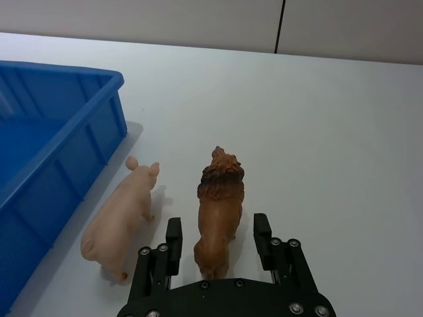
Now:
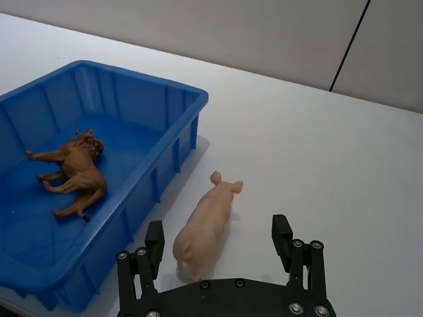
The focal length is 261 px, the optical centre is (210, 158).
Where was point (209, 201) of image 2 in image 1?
[120, 189]
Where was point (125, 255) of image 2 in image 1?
on the gripper
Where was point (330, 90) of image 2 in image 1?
[275, 51]
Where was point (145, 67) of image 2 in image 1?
[75, 59]
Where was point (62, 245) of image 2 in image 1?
out of view
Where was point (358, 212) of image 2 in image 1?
[300, 172]
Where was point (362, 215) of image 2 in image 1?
[305, 175]
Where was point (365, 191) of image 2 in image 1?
[308, 150]
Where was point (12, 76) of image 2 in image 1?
out of view
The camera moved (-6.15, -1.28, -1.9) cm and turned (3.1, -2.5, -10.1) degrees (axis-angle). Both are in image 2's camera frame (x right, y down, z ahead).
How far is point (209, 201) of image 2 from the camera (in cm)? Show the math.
Match in image 1: (120, 189)
Lens distortion: small
With the camera's turn undone = (120, 189) rotated by (-3.1, 2.5, 10.1) degrees = (127, 188)
Shift in x = 127 - 209 = -82 px
Pixels from centre = 127 - 210 = -83 px
Depth = (focal length · move right - pixels from centre · move ahead) / shift = (261 · (-6.15) - (-83) · (-1.9)) / (-82) = (-1605.15 - 157.7) / (-82) = -1762.85 / (-82) = 21.5 cm
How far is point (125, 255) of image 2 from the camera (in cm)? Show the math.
Match in image 1: it moves with the camera, so can't triangulate
Depth ≈ 14.7 cm
